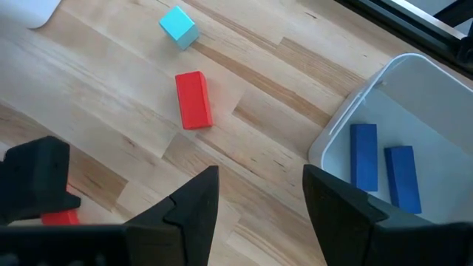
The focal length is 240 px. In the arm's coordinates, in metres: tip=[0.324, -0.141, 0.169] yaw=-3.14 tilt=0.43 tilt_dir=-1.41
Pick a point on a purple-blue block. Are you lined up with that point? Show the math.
Purple-blue block: pixel (397, 154)
Going straight down, the gripper lands at: (260, 158)
Gap right in the picture: about 0.157 m
Gap up in the picture: about 0.006 m
Picture right, in the arm's axes = (cos(yaw), sin(yaw)) = (cos(-3.14), sin(-3.14)) = (-1.000, -0.002)
Picture up, in the arm's axes = (-sin(yaw), cos(yaw)) = (0.002, -1.000)
Move = gap right * picture right + gap up * picture up = 0.157 * (-1.000, -0.002) + 0.006 * (0.002, -1.000) = (-0.157, -0.006) m
Goal = tip + move = (0.324, -0.141) + (-0.157, -0.006) = (0.167, -0.147) m
Length of the move = sqrt((-0.157)^2 + (-0.006)^2) = 0.157 m
Lined up (within 0.02 m)? 0.157 >= 0.02, so no
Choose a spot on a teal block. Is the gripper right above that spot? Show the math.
Teal block: pixel (176, 23)
Going straight down, the gripper lands at: (260, 158)
Gap right in the picture: about -0.094 m
Gap up in the picture: about 0.151 m
Picture right, in the arm's axes = (cos(yaw), sin(yaw)) = (cos(-3.14), sin(-3.14)) = (-1.000, -0.002)
Picture up, in the arm's axes = (-sin(yaw), cos(yaw)) = (0.002, -1.000)
Move = gap right * picture right + gap up * picture up = -0.094 * (-1.000, -0.002) + 0.151 * (0.002, -1.000) = (0.094, -0.151) m
Goal = tip + move = (0.324, -0.141) + (0.094, -0.151) = (0.418, -0.292) m
Length of the move = sqrt(0.094^2 + (-0.151)^2) = 0.178 m
Lined up (within 0.02 m)? 0.178 >= 0.02, so no
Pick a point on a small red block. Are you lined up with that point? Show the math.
Small red block: pixel (64, 218)
Going straight down, the gripper lands at: (260, 158)
Gap right in the picture: about -0.225 m
Gap up in the picture: about -0.071 m
Picture right, in the arm's axes = (cos(yaw), sin(yaw)) = (cos(-3.14), sin(-3.14)) = (-1.000, -0.002)
Picture up, in the arm's axes = (-sin(yaw), cos(yaw)) = (0.002, -1.000)
Move = gap right * picture right + gap up * picture up = -0.225 * (-1.000, -0.002) + (-0.071) * (0.002, -1.000) = (0.225, 0.071) m
Goal = tip + move = (0.324, -0.141) + (0.225, 0.071) = (0.549, -0.070) m
Length of the move = sqrt(0.225^2 + 0.071^2) = 0.236 m
Lined up (within 0.02 m)? 0.236 >= 0.02, so no
